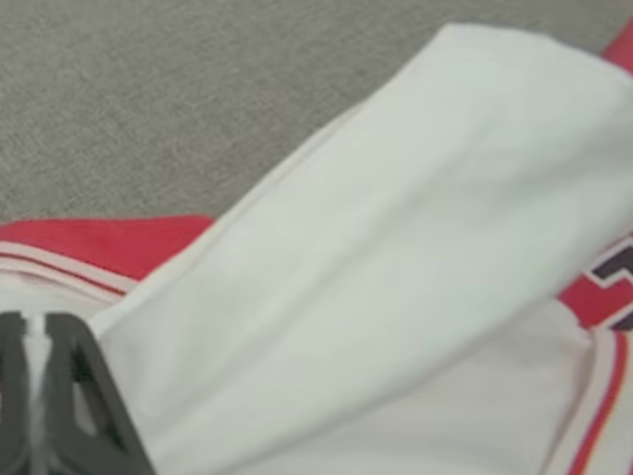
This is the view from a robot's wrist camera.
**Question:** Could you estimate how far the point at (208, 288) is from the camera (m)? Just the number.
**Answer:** 0.140

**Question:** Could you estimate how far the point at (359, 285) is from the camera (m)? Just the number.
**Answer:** 0.154

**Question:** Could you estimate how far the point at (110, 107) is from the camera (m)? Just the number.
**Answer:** 0.241

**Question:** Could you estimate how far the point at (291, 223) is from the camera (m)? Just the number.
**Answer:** 0.151

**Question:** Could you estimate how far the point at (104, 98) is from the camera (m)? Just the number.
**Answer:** 0.243

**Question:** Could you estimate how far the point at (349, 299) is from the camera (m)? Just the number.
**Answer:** 0.154

